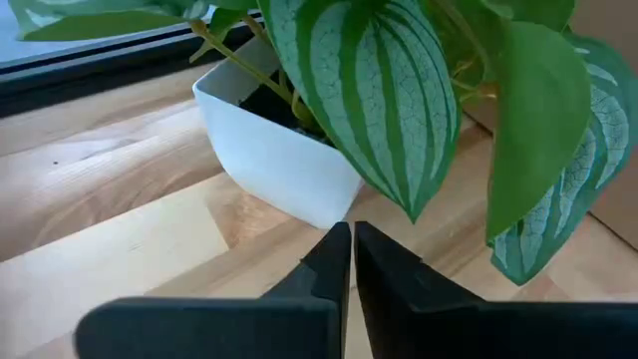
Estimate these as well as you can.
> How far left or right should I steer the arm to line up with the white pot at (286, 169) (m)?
0.026 m to the left
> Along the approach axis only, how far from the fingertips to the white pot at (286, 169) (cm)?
4.3 cm
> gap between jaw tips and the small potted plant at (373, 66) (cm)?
5.7 cm
